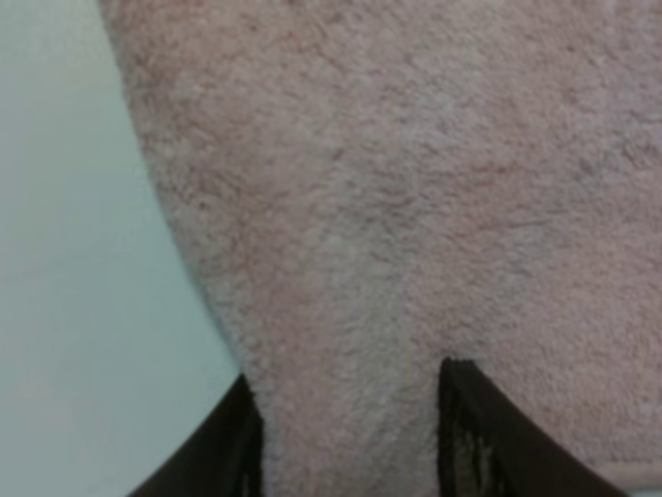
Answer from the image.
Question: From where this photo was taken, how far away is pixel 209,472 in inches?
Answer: 3

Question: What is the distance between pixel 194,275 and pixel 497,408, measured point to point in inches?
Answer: 2

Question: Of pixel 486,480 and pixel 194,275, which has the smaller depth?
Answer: pixel 486,480

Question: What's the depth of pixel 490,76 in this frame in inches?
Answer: 4

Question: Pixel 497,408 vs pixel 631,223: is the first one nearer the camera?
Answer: yes

